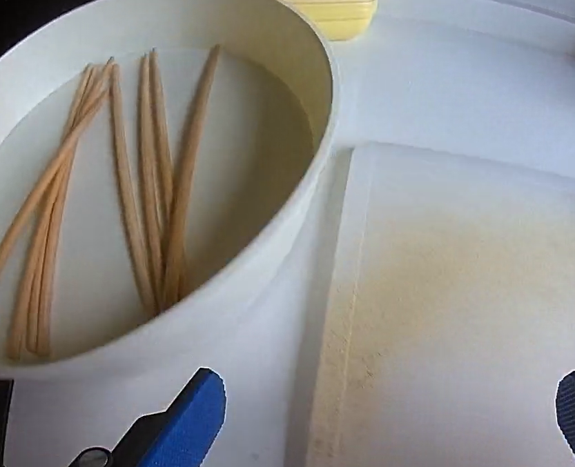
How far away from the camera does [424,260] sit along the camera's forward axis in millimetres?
223

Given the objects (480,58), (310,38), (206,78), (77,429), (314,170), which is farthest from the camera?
(480,58)

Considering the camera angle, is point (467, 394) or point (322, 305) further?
point (322, 305)

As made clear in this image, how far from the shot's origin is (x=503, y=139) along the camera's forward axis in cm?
28.1

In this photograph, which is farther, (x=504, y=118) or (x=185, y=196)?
(x=504, y=118)

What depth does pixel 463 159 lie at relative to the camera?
0.852 feet

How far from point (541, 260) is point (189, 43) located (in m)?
0.303

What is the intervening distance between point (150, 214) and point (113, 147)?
7.2 centimetres

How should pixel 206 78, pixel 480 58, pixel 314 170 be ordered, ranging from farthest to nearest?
1. pixel 480 58
2. pixel 206 78
3. pixel 314 170

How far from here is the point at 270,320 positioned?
22.2 centimetres

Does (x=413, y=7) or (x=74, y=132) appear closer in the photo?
(x=74, y=132)

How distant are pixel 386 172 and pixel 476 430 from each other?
160mm

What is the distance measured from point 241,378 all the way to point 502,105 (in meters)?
0.283

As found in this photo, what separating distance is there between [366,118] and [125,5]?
217 mm

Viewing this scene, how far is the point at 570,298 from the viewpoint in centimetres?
20.2

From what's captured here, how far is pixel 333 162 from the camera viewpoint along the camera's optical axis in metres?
0.275

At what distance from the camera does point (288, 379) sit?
20.6 cm

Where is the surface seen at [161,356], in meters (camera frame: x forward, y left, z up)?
(0.175, 0.057, -0.052)

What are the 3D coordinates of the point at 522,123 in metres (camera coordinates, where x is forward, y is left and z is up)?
(0.291, -0.182, 0.091)

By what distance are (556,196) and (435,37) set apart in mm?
204

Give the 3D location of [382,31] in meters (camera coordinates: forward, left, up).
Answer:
(0.361, -0.080, 0.192)

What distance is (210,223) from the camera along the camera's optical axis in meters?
0.231

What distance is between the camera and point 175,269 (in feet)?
0.701
